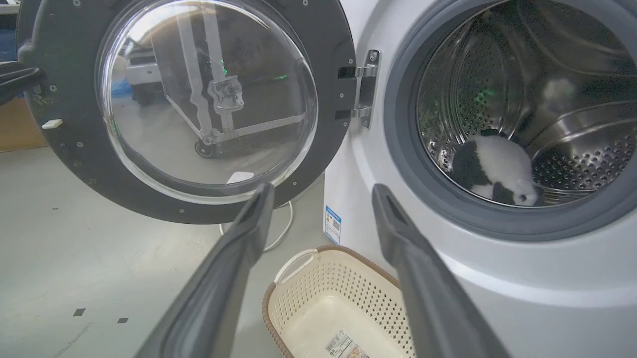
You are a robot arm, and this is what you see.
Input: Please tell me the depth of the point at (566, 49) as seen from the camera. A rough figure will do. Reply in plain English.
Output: In this image, the depth of the point at (566, 49) is roughly 0.45 meters.
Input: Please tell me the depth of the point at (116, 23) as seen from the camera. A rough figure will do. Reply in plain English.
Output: In this image, the depth of the point at (116, 23) is roughly 0.27 meters.
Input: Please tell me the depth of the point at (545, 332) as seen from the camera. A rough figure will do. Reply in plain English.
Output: In this image, the depth of the point at (545, 332) is roughly 0.30 meters.
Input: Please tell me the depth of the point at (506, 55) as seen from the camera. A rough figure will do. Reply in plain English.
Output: In this image, the depth of the point at (506, 55) is roughly 0.55 meters.
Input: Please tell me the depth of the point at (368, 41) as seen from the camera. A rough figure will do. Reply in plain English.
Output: In this image, the depth of the point at (368, 41) is roughly 0.42 meters.
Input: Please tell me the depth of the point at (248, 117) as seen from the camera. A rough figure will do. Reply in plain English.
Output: In this image, the depth of the point at (248, 117) is roughly 0.35 meters.
